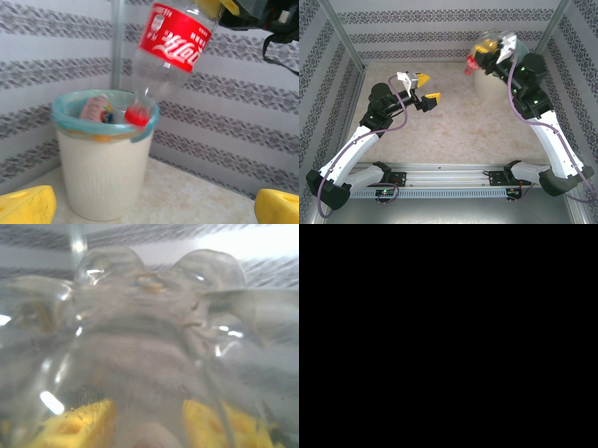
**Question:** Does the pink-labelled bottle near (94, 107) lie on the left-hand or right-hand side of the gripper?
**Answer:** left

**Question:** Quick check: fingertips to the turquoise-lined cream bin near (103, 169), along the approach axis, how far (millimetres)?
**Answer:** 295 millimetres

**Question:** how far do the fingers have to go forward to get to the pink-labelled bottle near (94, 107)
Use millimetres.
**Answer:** 405 millimetres

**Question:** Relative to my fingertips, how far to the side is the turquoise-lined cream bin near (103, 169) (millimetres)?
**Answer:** left by 117 millimetres

